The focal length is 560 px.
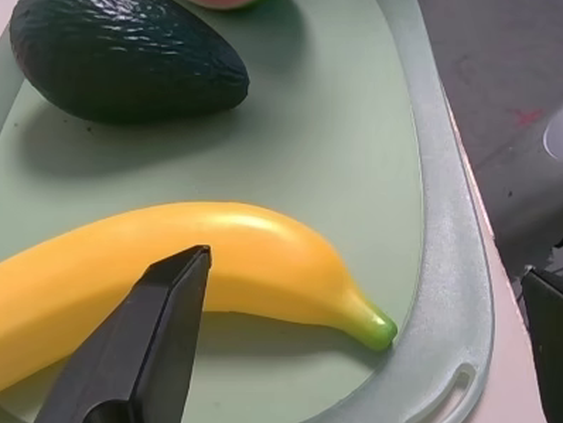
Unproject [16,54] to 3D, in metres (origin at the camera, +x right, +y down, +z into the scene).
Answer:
(-0.108, -0.064, 0.238)

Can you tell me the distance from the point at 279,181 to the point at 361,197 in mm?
34

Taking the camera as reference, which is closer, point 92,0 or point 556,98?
point 92,0

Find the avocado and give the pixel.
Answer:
[129,47]

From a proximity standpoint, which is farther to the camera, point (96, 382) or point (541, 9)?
point (541, 9)

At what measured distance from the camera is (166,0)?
0.795 ft

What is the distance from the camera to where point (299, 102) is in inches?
10.22

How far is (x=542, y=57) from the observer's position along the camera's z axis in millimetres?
1458

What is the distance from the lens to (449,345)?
0.177 metres

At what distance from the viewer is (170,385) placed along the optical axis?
9.6 centimetres

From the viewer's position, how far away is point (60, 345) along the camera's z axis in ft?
0.559

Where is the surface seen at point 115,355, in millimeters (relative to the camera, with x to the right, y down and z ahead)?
(-25, 22, 86)

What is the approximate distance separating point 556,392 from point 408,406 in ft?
0.230

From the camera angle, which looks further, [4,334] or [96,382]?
[4,334]

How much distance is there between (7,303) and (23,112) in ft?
0.429

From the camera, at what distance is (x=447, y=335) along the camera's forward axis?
179mm

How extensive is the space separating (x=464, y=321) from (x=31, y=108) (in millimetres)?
214

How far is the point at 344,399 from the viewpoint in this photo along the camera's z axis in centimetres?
16.8
